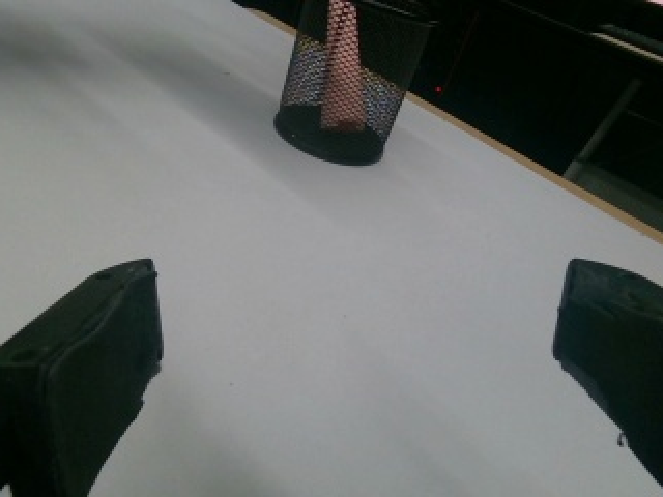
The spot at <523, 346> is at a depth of 0.214 m.
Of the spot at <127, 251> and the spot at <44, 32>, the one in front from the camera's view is the spot at <127, 251>.
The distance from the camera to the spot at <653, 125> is 1.432 m.
